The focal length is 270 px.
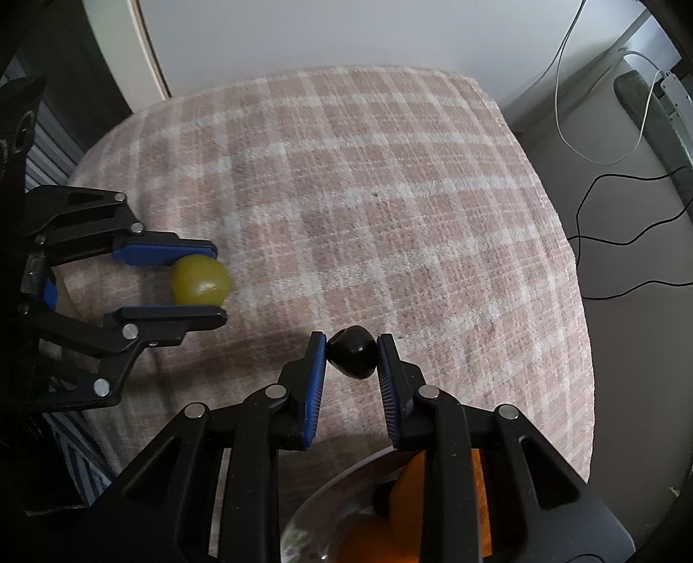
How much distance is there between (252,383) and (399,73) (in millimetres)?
297

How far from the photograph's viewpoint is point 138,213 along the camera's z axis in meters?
0.14

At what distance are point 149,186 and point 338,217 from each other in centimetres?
13.9

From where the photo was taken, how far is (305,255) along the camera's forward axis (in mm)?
155

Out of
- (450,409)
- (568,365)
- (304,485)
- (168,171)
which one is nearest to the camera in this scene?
(450,409)

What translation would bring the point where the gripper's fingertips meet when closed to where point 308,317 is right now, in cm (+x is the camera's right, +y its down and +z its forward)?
(-2.3, -1.2, 1.8)

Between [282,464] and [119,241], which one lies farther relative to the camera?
[282,464]

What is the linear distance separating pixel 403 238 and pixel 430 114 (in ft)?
0.43

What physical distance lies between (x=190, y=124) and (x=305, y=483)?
26.8 cm

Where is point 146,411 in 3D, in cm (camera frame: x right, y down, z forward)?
(-12.4, 8.5, 11.3)

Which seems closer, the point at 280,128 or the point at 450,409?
the point at 450,409

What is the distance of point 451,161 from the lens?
191mm

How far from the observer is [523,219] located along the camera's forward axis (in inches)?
7.65

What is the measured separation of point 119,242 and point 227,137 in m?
0.11

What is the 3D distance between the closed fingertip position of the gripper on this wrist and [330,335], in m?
0.02

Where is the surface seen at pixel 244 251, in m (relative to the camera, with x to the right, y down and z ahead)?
(-0.061, -0.013, 0.148)

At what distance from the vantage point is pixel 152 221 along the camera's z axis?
13.9cm

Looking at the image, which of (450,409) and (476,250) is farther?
(476,250)

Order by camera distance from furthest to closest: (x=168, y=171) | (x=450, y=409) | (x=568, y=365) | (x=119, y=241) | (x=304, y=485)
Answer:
1. (x=568, y=365)
2. (x=168, y=171)
3. (x=304, y=485)
4. (x=119, y=241)
5. (x=450, y=409)

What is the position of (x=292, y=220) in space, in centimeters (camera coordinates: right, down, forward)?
(-3.4, -3.3, 15.8)

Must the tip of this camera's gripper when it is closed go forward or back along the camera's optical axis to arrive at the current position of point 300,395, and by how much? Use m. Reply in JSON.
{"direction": "back", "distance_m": 0.051}

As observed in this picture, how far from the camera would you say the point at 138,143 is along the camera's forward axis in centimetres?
15.0

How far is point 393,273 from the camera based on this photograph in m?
0.16

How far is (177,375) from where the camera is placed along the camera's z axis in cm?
12.4

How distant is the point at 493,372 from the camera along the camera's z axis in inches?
6.25

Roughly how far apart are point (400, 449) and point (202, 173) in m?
0.19

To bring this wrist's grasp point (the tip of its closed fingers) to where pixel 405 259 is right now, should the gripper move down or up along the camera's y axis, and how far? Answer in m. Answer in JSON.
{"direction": "up", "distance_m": 0.046}
